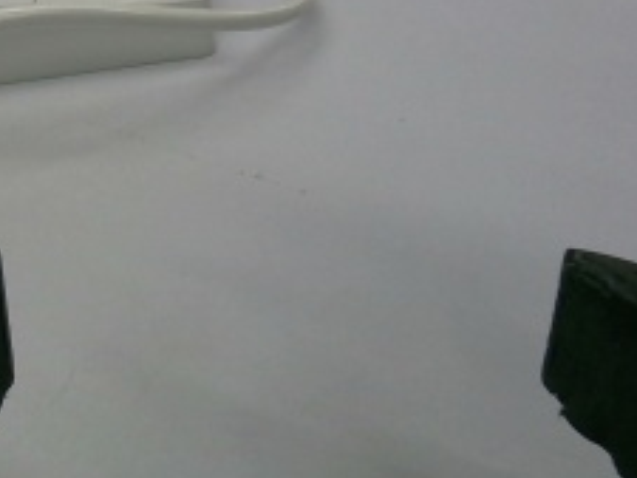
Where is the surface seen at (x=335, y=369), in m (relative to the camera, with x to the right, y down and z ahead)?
(0.003, 0.030, 0.145)

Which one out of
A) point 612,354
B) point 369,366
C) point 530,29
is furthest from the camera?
point 530,29

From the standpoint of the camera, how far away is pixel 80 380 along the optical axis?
13.7 centimetres

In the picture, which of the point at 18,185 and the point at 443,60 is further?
the point at 443,60

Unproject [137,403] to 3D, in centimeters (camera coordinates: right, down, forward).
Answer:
(-4.1, 3.7, 13.5)

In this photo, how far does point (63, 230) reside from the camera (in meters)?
0.167

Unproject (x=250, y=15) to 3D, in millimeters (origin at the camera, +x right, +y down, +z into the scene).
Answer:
(-23, -75, 203)

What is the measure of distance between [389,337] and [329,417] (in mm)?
25

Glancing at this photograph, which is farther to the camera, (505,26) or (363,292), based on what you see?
(505,26)

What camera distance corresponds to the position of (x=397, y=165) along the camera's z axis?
7.54 inches

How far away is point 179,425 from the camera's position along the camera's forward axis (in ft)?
0.434

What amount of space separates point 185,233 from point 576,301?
105 millimetres

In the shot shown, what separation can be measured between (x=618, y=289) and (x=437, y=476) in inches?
2.39

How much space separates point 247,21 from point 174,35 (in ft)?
0.104

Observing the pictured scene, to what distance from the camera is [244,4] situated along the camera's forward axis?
0.255m

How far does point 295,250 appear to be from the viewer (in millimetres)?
167

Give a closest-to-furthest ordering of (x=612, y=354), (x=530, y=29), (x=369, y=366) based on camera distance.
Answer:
(x=612, y=354) < (x=369, y=366) < (x=530, y=29)

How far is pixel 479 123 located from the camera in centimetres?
20.7

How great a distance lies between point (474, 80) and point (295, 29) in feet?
0.232

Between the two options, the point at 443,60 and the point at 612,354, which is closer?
the point at 612,354

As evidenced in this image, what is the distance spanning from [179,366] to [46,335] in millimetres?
35

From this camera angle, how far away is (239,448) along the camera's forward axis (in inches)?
5.13

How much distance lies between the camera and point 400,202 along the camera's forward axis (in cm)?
18.1
